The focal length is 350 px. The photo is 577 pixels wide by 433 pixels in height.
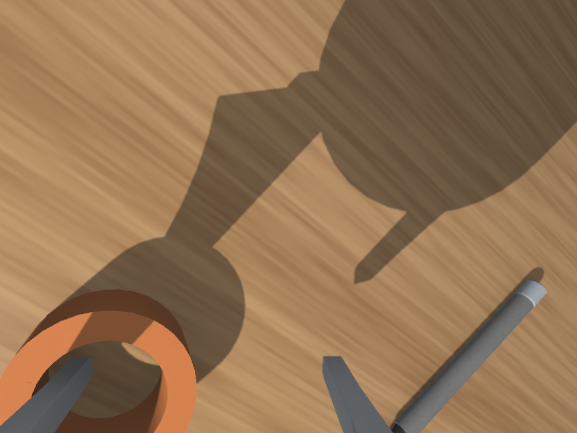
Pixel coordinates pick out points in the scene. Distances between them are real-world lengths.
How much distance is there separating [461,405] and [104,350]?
148 millimetres

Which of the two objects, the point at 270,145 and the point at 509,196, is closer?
the point at 270,145

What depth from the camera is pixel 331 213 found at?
127 mm

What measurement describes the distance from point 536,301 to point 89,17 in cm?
19.6

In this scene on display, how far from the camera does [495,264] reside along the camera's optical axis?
16.2cm

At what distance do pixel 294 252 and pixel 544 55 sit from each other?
141 millimetres

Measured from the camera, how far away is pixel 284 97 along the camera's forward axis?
0.117 m

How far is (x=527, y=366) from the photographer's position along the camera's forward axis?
0.175m

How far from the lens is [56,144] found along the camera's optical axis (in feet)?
0.297

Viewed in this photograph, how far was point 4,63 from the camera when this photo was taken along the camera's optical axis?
0.084 metres

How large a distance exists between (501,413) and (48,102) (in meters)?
0.216

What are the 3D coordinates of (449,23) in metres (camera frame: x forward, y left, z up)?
(0.141, -0.061, 0.074)

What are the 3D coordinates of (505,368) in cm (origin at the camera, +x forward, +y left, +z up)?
(16.9, -9.6, -6.8)

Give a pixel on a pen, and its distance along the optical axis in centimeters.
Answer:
(467, 362), 15.0 centimeters

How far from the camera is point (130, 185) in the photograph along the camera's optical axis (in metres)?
0.099

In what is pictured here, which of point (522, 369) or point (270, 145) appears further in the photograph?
point (522, 369)

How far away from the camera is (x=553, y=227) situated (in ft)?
0.572
